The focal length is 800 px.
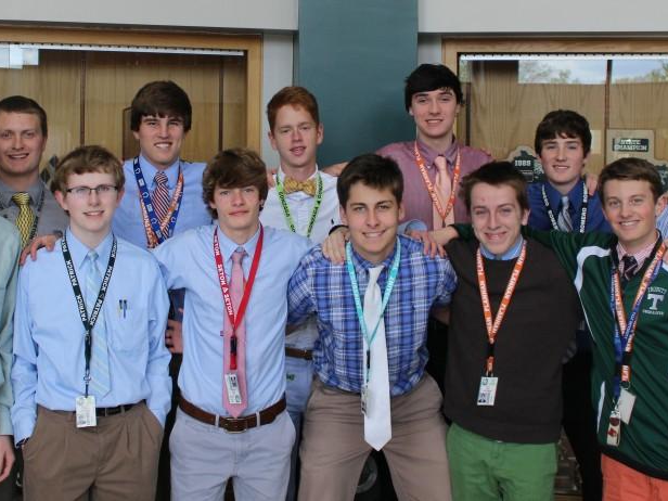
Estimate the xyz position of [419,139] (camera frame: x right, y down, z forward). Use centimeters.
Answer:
(40, -52, 377)

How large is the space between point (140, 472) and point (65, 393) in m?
0.40

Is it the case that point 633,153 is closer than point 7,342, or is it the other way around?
point 7,342

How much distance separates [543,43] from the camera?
14.3 feet

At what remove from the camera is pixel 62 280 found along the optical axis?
2832 millimetres

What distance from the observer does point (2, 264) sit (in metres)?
2.87

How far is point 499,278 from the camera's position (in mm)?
2972

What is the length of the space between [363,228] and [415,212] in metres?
0.81

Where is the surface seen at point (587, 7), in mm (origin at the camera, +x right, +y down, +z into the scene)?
(1306, -1257, 4184)

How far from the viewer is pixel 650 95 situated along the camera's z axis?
14.7ft

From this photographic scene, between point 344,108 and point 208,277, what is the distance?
1.48 meters

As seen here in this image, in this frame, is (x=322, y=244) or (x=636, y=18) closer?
(x=322, y=244)

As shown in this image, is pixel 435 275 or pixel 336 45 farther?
pixel 336 45

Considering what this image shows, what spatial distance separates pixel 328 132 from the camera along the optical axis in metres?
4.08

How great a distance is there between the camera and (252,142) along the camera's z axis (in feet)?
14.1

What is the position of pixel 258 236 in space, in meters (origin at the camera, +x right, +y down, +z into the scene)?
(-0.29, -0.05, 3.03)

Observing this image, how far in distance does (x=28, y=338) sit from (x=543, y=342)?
185 centimetres

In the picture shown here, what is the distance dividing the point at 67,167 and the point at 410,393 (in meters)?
1.55

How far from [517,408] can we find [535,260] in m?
0.54

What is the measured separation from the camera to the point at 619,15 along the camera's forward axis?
4.17m

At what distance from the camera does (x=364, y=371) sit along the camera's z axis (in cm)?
293
